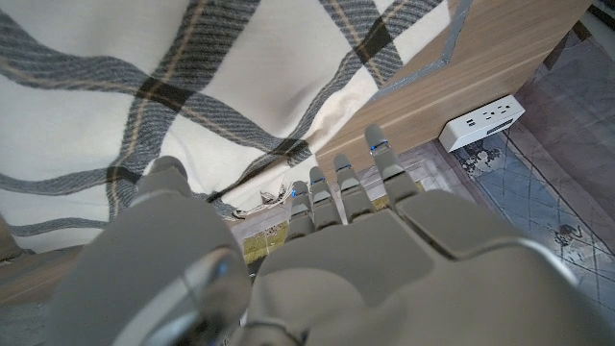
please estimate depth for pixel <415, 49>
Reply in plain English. The distance between the camera and pixel <415, 49> comes out to 264 millimetres.
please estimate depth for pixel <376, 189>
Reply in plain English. The distance between the camera and pixel <376, 189> comes out to 561 millimetres.
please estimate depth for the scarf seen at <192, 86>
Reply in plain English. The distance between the camera and the scarf seen at <192, 86> comes out to 197 millimetres.
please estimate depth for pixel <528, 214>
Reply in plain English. The distance between the camera and pixel <528, 214> comes out to 443 millimetres.
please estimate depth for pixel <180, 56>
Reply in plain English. The distance between the camera and pixel <180, 56> comes out to 168 millimetres.
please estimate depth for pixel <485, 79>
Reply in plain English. The distance between the camera and pixel <485, 79> comes out to 387 millimetres.
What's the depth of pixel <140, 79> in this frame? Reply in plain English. As far as I can tell, pixel <140, 79> is 182 millimetres from the camera.
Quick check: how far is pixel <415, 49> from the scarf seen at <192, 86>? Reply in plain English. distance from pixel <415, 49> to the scarf seen at <192, 86> is roughly 260 millimetres
